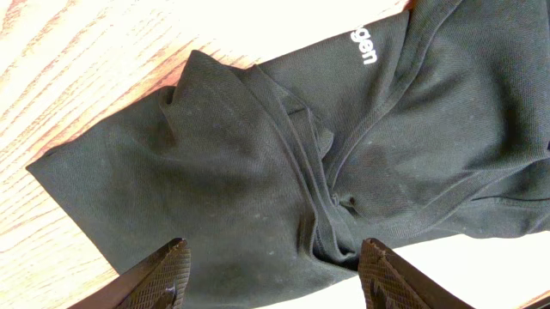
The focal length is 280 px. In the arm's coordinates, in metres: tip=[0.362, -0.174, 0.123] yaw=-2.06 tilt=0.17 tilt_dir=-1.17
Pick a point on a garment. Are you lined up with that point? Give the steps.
Garment: at (373, 137)
Where the gripper would land: (257, 155)
Offset right in the picture ~ 0.081 m
Offset up in the picture ~ 0.012 m
Picture right, in the arm's axes = (cos(yaw), sin(yaw)) = (cos(-2.06), sin(-2.06)) = (-0.470, -0.883)
Picture up, in the arm's axes = (-sin(yaw), cos(yaw)) = (0.883, -0.470)
Move = offset right * picture right + offset up * picture up = 0.081 * (-0.470, -0.883) + 0.012 * (0.883, -0.470) = (-0.027, -0.077) m
Target = tip + move = (0.362, -0.174) + (-0.027, -0.077) = (0.335, -0.251) m
Distance to move = sqrt((-0.027)**2 + (-0.077)**2) = 0.082 m
Lined up (within 0.02 m)? 0.082 >= 0.02, so no
